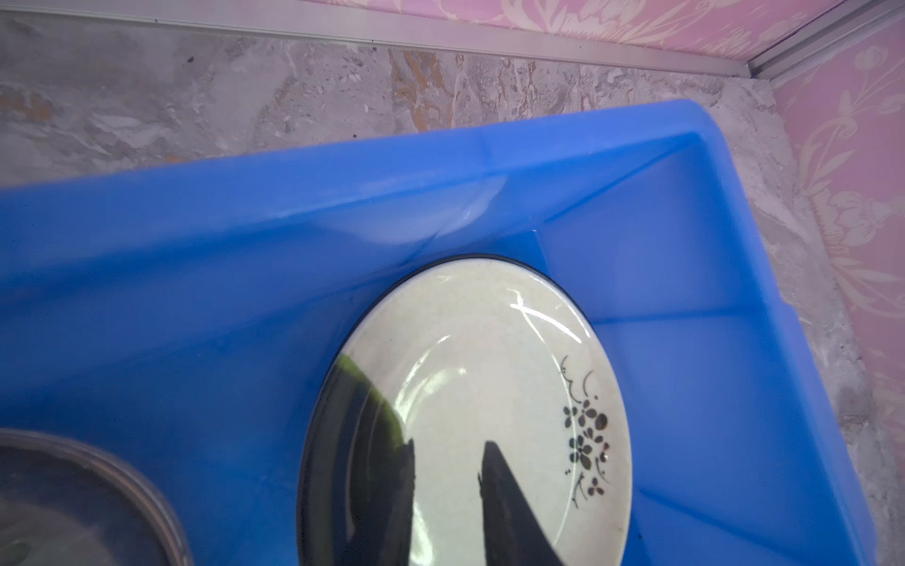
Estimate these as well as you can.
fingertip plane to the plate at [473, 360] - 5.4 cm
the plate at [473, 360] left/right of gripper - Right
